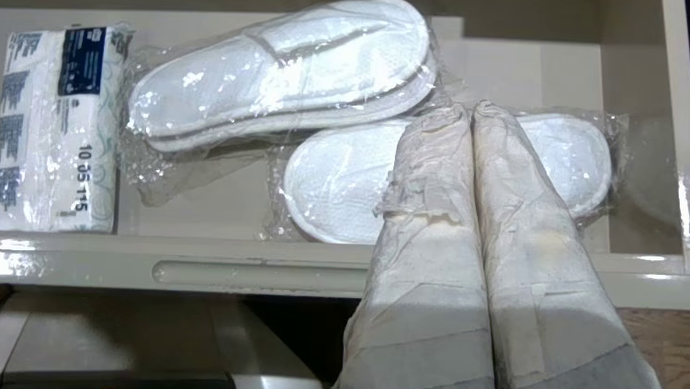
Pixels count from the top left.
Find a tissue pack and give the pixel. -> <56, 130>
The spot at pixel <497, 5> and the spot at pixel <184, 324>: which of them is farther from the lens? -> The spot at pixel <184, 324>.
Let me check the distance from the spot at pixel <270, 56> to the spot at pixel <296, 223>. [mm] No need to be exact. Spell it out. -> One hundred forty-two millimetres.
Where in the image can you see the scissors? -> Not in this picture.
